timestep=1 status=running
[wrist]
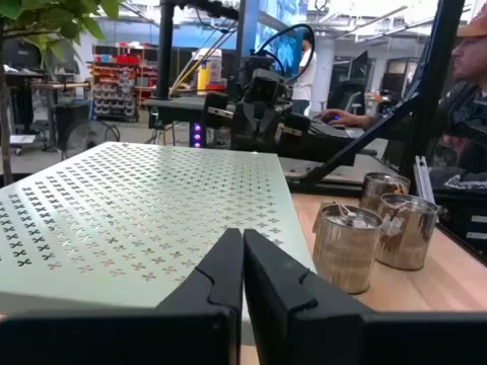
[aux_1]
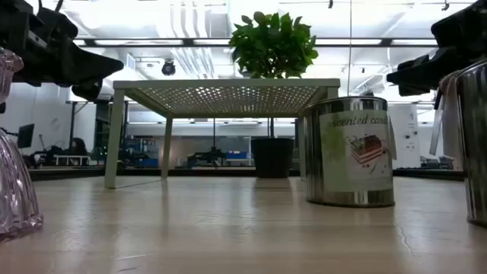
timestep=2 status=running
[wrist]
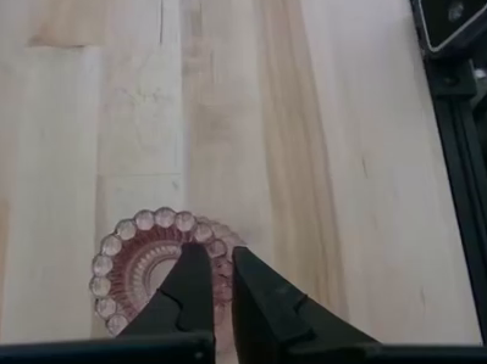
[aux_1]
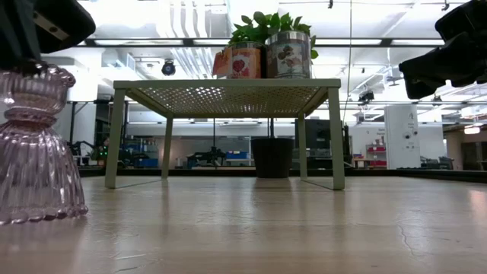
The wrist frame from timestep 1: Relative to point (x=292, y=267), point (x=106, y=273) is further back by 8.7cm.
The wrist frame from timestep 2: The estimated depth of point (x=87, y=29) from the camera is 25.8cm.
